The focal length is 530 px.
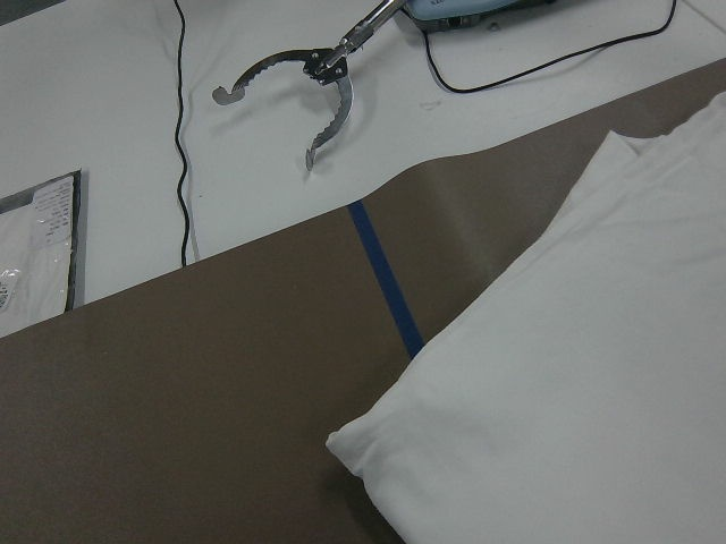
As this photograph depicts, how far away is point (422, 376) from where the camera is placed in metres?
0.267

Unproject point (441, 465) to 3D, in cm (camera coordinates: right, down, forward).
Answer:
(3.8, 9.3, 25.7)

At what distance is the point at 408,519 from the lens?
245 millimetres

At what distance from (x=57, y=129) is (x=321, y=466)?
0.579 m

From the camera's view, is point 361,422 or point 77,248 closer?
point 361,422

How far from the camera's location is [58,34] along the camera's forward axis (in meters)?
0.754

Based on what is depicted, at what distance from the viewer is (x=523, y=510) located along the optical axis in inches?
9.44

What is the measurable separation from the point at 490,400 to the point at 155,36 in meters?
0.671

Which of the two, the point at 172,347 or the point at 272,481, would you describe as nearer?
the point at 272,481

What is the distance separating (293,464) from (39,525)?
0.467 feet

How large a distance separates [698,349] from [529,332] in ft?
0.265

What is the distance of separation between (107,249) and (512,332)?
1.348 feet

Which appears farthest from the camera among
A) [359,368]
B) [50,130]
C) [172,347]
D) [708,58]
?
[50,130]

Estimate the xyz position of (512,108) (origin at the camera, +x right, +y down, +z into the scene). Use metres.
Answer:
(0.145, -0.163, 0.516)

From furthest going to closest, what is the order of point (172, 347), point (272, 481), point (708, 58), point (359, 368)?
point (708, 58), point (172, 347), point (359, 368), point (272, 481)

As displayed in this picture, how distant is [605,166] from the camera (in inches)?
12.84

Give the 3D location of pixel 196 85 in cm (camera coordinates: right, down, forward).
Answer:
(-19.9, -22.7, 63.1)

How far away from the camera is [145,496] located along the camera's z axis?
0.910 ft

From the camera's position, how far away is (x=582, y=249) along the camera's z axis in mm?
303

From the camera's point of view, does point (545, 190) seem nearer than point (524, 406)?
No

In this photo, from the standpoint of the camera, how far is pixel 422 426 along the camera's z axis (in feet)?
0.863

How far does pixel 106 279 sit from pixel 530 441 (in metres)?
0.413

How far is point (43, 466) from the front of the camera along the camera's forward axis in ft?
0.978
